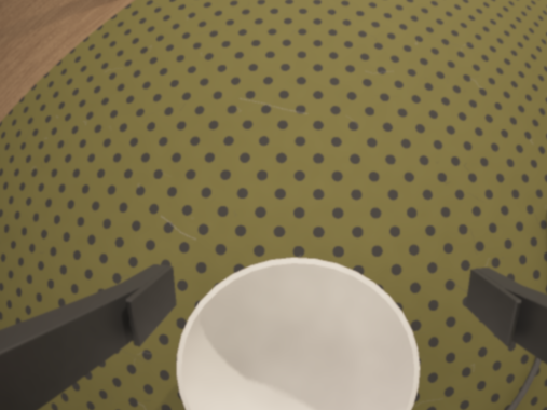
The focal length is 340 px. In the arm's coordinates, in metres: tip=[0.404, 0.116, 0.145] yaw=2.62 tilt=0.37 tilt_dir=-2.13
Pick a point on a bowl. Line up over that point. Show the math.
Bowl: at (298, 354)
Where the gripper would land: (314, 288)
Error right in the image: about -0.010 m
Error up in the image: about -0.045 m
Image right, in the arm's axes = (cos(yaw), sin(yaw)) = (cos(2.62), sin(2.62)) = (-0.867, 0.498)
Image up, in the arm's axes = (-sin(yaw), cos(yaw)) = (-0.498, -0.867)
Move = error right * image right + error up * image up = -0.010 * (-0.867, 0.498) + (-0.045) * (-0.498, -0.867) = (0.031, 0.034) m
Goal = tip + move = (0.404, 0.116) + (0.031, 0.034) = (0.435, 0.150) m
Length of the move = sqrt(0.031^2 + 0.034^2) = 0.046 m
Lined up to begin with (within 0.02 m)? 0.046 >= 0.02, so no
